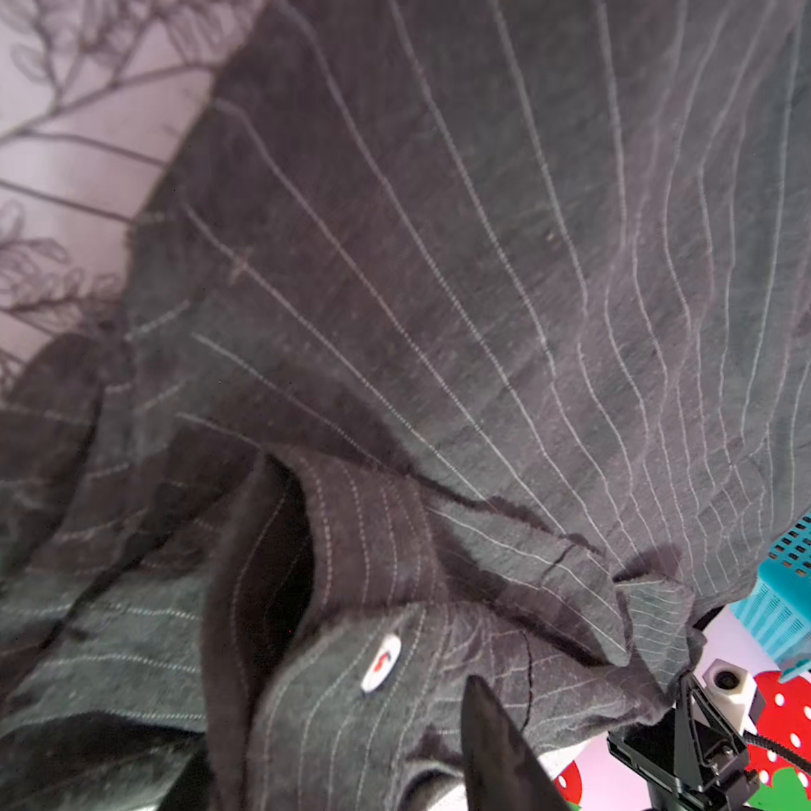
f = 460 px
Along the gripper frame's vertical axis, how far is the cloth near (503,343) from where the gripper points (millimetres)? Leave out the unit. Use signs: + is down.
-59

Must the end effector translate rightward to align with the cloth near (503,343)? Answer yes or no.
Yes

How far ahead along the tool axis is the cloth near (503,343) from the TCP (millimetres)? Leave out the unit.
39

